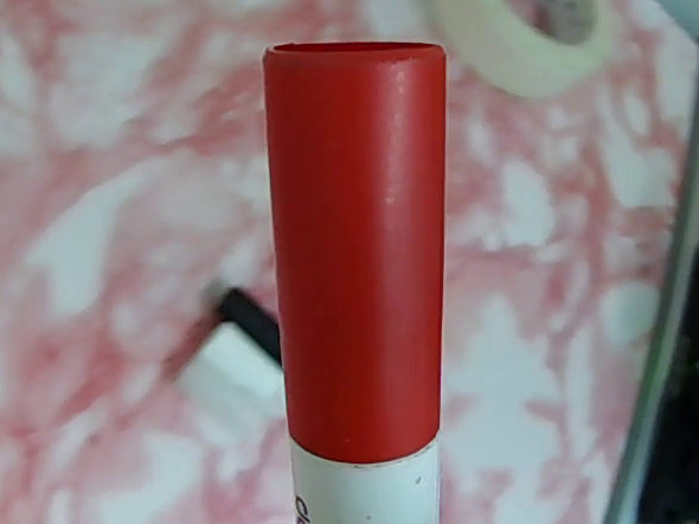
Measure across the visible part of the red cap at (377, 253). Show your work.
Actual size ≈ 1.5 cm
Edges: (276, 253), (443, 253)
Size in pixels = 443 − 276 = 167 px
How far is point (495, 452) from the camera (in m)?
0.354
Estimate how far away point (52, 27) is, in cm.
31.5
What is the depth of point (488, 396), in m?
0.363
